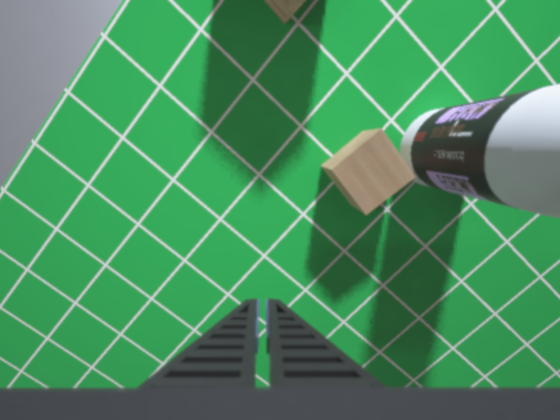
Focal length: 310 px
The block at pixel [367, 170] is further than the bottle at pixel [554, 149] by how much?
From the viewpoint, the block at pixel [367, 170] is farther than the bottle at pixel [554, 149] by approximately 6.8 centimeters.

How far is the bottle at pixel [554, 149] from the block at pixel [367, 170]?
From the bottle at pixel [554, 149] to the block at pixel [367, 170] it is 7.8 centimeters.

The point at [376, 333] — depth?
The point at [376, 333] has a depth from the camera of 22.4 centimeters.

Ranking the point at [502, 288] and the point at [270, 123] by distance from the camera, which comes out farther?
Comparing the point at [502, 288] with the point at [270, 123], the object at greater depth is the point at [502, 288].

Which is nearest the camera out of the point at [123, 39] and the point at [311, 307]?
Comparing the point at [123, 39] with the point at [311, 307], the nearer to the camera is the point at [123, 39].

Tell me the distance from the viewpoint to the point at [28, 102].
The picture puts the point at [28, 102] at a depth of 74.5 centimeters.

